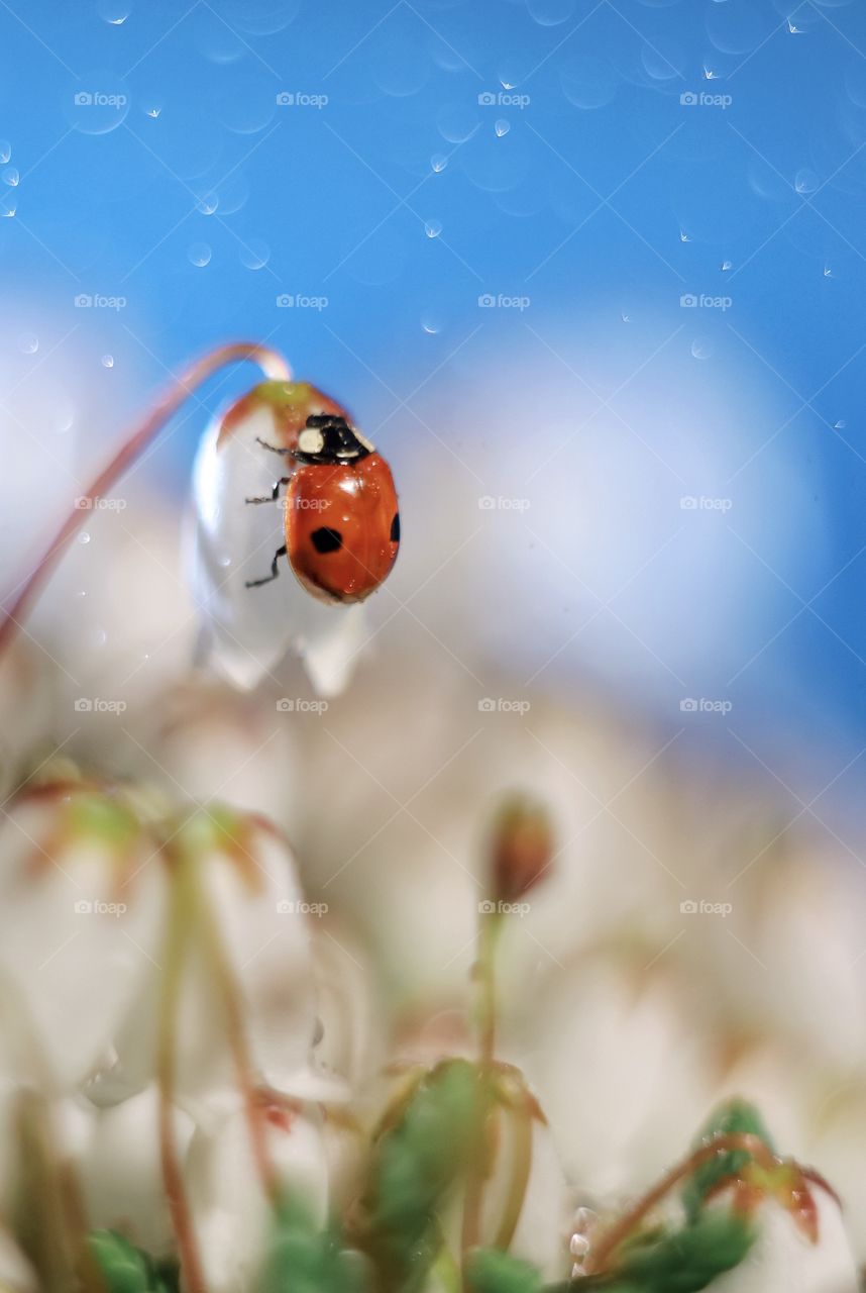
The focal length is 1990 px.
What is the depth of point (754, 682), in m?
0.06
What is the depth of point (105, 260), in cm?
6.3
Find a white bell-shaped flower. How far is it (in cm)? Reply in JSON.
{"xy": [256, 548], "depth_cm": 6.1}
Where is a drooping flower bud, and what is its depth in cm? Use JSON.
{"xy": [520, 849], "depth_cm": 6.2}
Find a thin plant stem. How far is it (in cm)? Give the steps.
Pixel: (483, 1079)
Edge pixels: (463, 1262), (492, 915)
Span in the image = √((492 - 463)² + (1262 - 915)²) = 348 px
Physical span ≈ 1.1 cm
Distance = focal length × physical span / span in the image = 1990 × 1.1 / 348 = 6.3 cm
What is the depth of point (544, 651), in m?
0.06
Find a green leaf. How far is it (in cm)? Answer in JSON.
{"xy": [726, 1162], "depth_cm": 6.1}
